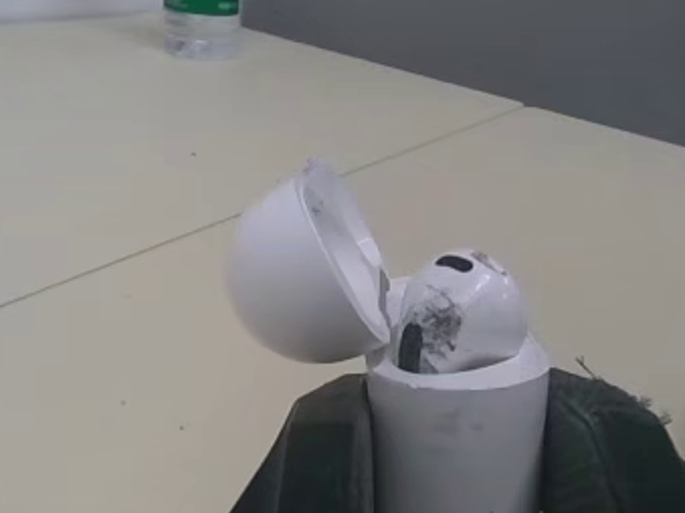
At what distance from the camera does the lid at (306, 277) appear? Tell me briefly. Roughly 3.2 inches.
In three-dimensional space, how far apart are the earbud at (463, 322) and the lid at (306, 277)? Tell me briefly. It comes to 0.6 inches.
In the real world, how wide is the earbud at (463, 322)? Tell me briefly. Roughly 0.5 inches.
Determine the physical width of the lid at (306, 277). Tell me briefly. 0.6 inches or so.
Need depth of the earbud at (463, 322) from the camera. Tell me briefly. About 3.1 inches from the camera.
